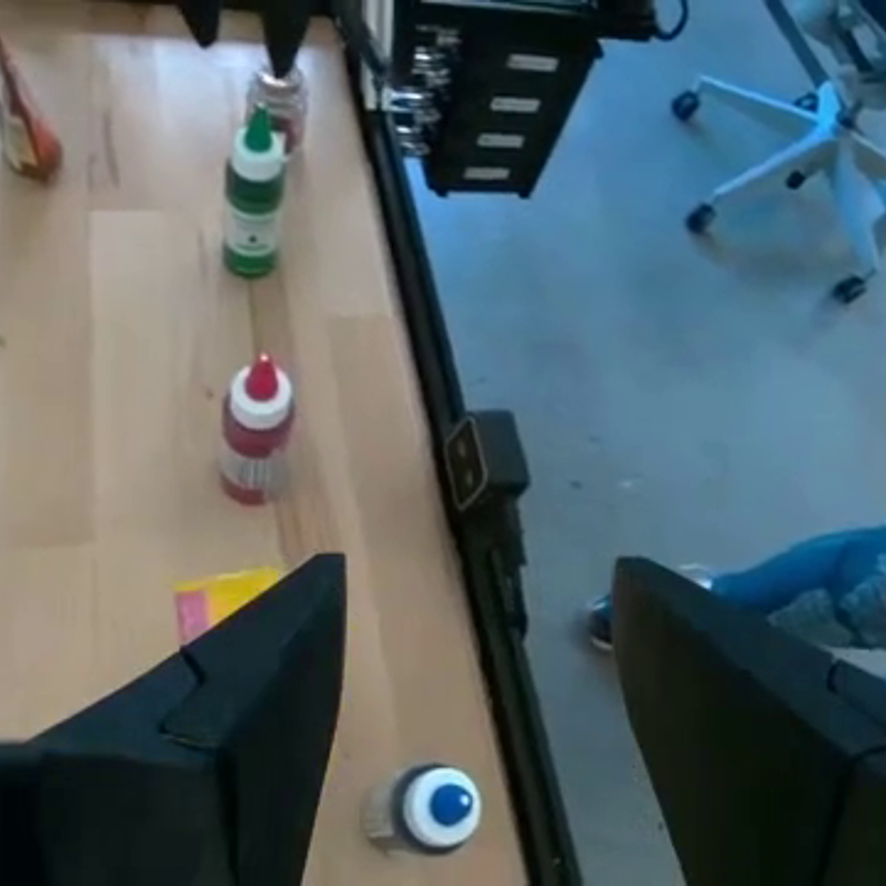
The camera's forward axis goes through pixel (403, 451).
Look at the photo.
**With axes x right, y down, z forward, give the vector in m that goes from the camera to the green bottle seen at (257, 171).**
(-0.080, -0.153, 0.434)

